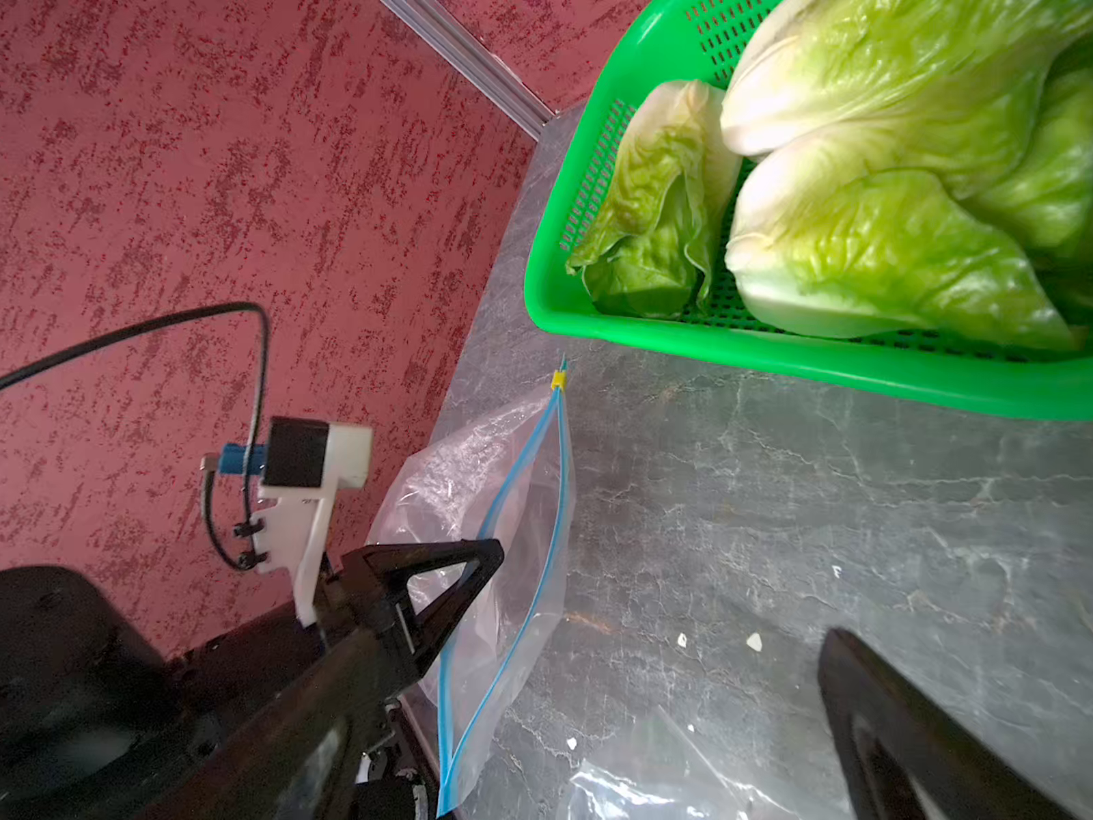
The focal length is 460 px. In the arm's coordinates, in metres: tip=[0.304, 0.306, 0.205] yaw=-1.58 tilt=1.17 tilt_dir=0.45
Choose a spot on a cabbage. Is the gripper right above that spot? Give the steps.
Cabbage: pixel (641, 260)
Going straight down, the gripper lands at: (892, 673)
Error right in the picture: about -0.054 m
Error up in the picture: about 0.210 m
Picture right, in the arm's axes = (cos(yaw), sin(yaw)) = (cos(-1.58), sin(-1.58)) = (-0.009, -1.000)
Picture up, in the arm's axes = (-sin(yaw), cos(yaw)) = (1.000, -0.009)
Move = error right * picture right + error up * picture up = -0.054 * (-0.009, -1.000) + 0.210 * (1.000, -0.009) = (0.210, 0.052) m
Target = tip + move = (0.304, 0.306) + (0.210, 0.052) = (0.514, 0.358) m
Length of the move = sqrt(0.210^2 + 0.052^2) = 0.216 m
Lined up (within 0.02 m)? 0.216 >= 0.02, so no
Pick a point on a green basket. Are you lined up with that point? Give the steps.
Green basket: pixel (997, 377)
Going straight down, the gripper lands at: (892, 673)
Error right in the picture: about 0.077 m
Error up in the picture: about 0.073 m
Picture right, in the arm's axes = (cos(yaw), sin(yaw)) = (cos(-1.58), sin(-1.58)) = (-0.009, -1.000)
Picture up, in the arm's axes = (-sin(yaw), cos(yaw)) = (1.000, -0.009)
Move = error right * picture right + error up * picture up = 0.077 * (-0.009, -1.000) + 0.073 * (1.000, -0.009) = (0.072, -0.078) m
Target = tip + move = (0.304, 0.306) + (0.072, -0.078) = (0.376, 0.228) m
Length of the move = sqrt(0.072^2 + (-0.078)^2) = 0.106 m
Lined up (within 0.02 m)? 0.106 >= 0.02, so no
